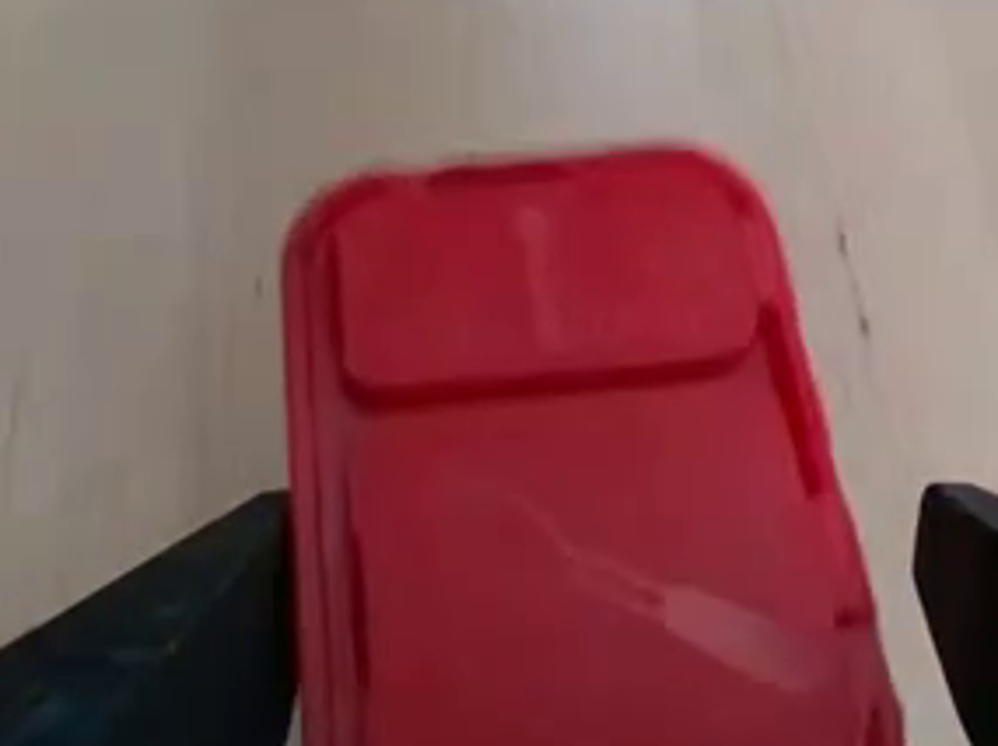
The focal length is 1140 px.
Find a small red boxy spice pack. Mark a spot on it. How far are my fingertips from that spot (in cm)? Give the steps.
Where the fingertips would meet: pixel (603, 548), depth ≈ 10.9 cm
Small red boxy spice pack: pixel (604, 712), depth ≈ 9.1 cm
Forward = object depth - fingertip depth = 9.1 - 10.9 = -1.8 cm
Right of the fingertips ≈ -0.2 cm
Down from the fingertips ≈ 1.0 cm
Straight-line distance = √(forward² + right² + down²) = √((-1.8)² + (-0.2)² + 1.0²) = 2.1 cm
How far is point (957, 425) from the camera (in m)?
0.188
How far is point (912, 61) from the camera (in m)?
0.220
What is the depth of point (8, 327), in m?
0.192
